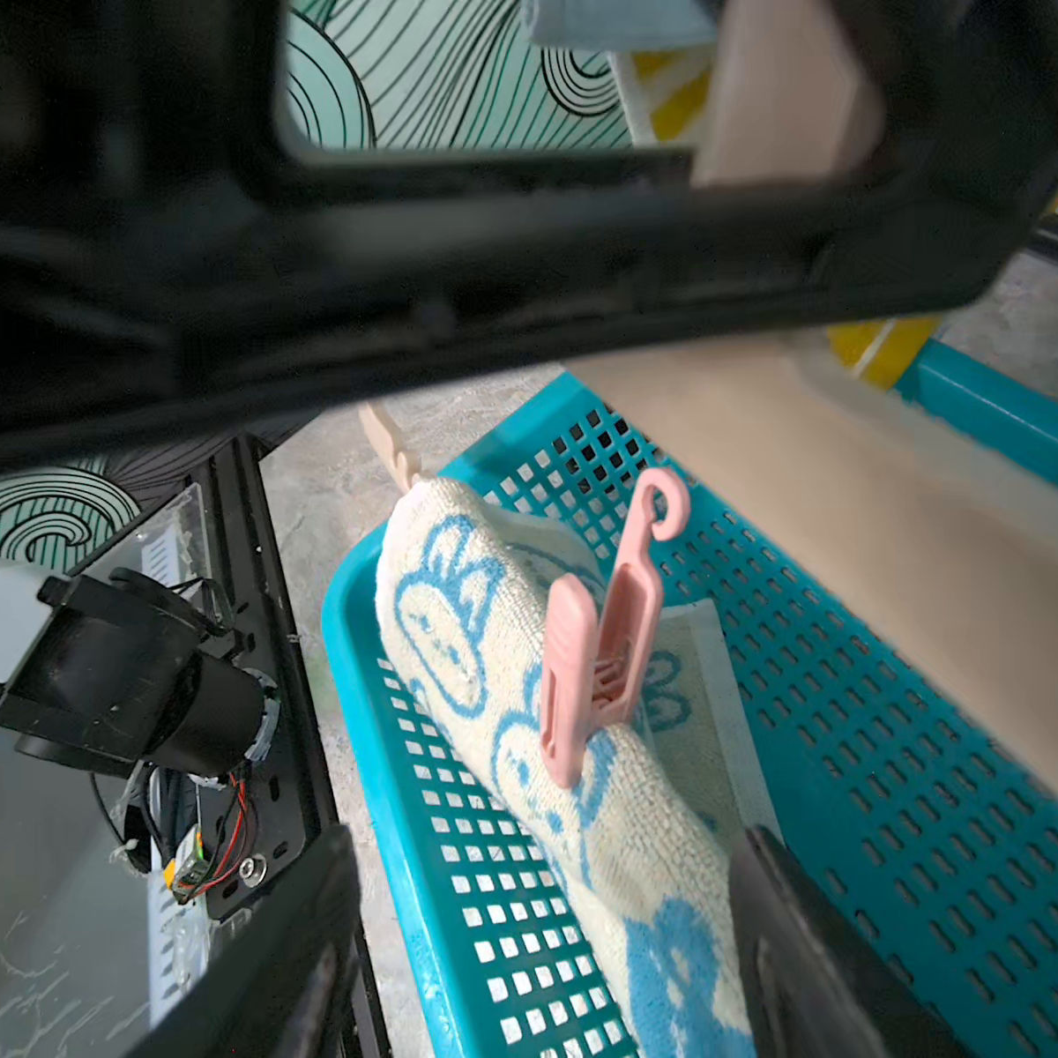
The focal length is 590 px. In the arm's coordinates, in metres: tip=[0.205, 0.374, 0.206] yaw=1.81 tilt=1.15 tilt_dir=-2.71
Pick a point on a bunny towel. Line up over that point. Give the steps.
Bunny towel: pixel (468, 630)
Going straight down, the gripper lands at: (724, 952)
Error right in the picture ≈ -0.042 m
Error up in the picture ≈ 0.069 m
Picture right, in the arm's axes = (cos(yaw), sin(yaw)) = (cos(1.81), sin(1.81)) = (-0.237, 0.972)
Picture up, in the arm's axes = (-sin(yaw), cos(yaw)) = (-0.972, -0.237)
Move = error right × picture right + error up × picture up = -0.042 × (-0.237, 0.972) + 0.069 × (-0.972, -0.237) = (-0.057, -0.057) m
Goal = tip + move = (0.205, 0.374) + (-0.057, -0.057) = (0.148, 0.317) m
Distance to move = √((-0.057)² + (-0.057)²) = 0.081 m
Lined up already (within 0.02 m)? 0.081 ≥ 0.02, so no
